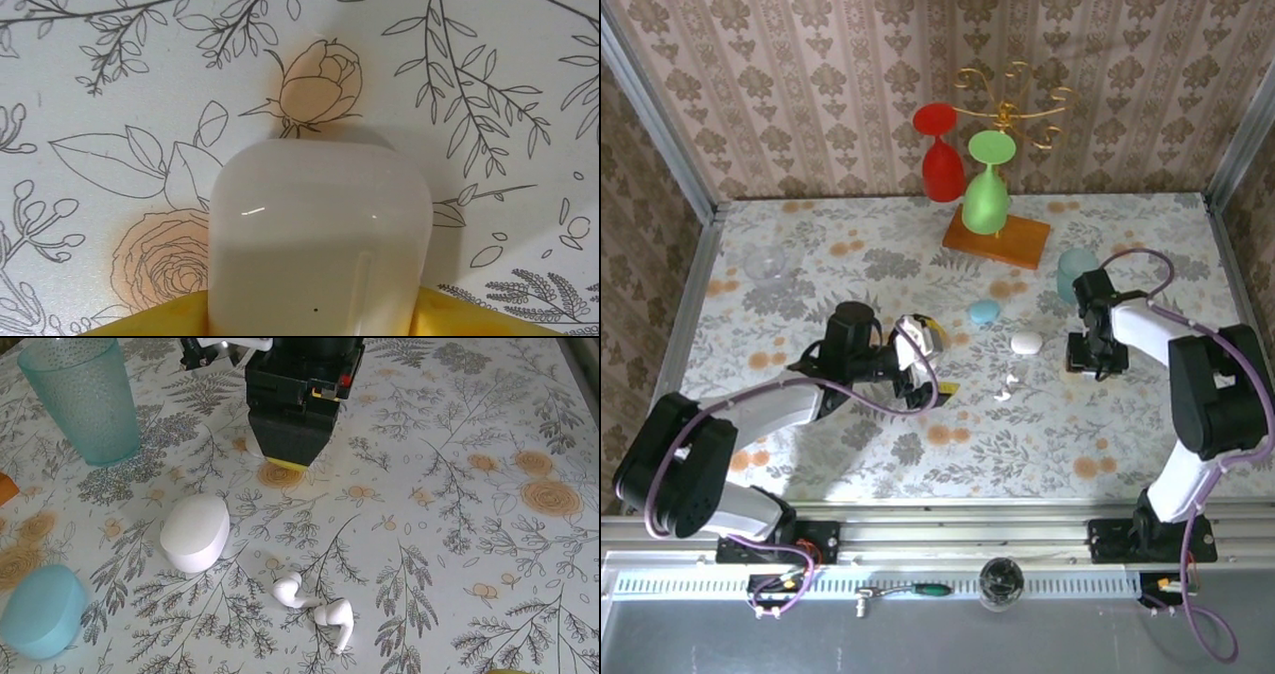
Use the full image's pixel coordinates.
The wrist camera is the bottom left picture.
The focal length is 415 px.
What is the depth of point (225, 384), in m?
0.457
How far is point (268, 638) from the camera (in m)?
0.247
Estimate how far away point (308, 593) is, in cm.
26.6
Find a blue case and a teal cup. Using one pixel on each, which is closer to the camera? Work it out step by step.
Blue case: at (45, 611), depth ≈ 24.5 cm
Teal cup: at (84, 392), depth ≈ 31.2 cm
Comparison: 24.5 < 31.2
Closer: blue case
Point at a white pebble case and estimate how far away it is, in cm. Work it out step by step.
Location: (194, 532)
Opposite edges: (177, 568), (214, 495)
Size in pixels = √((214 - 177)² + (568 - 495)²) = 82 px
True size ≈ 5.9 cm
Distance = focal length · true size / size in pixels = 415 · 5.9 / 82 = 29.9 cm
